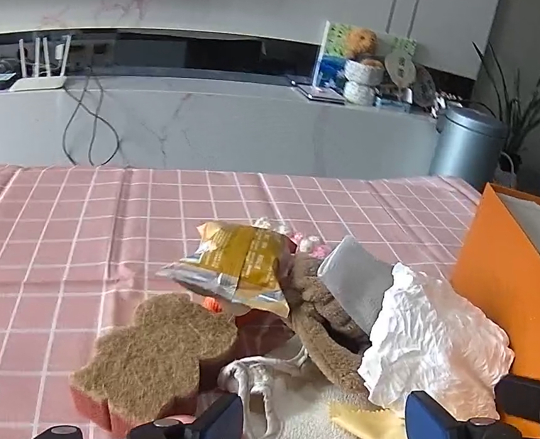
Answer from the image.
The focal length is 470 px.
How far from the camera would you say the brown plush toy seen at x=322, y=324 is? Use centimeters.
around 31.8 cm
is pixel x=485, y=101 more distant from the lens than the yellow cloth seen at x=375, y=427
yes
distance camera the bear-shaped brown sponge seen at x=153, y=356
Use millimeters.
around 287 mm
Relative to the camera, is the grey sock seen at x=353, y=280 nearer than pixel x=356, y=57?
yes
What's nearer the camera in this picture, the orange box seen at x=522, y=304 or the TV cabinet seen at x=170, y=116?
the orange box
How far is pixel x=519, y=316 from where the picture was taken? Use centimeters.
around 31.1 cm
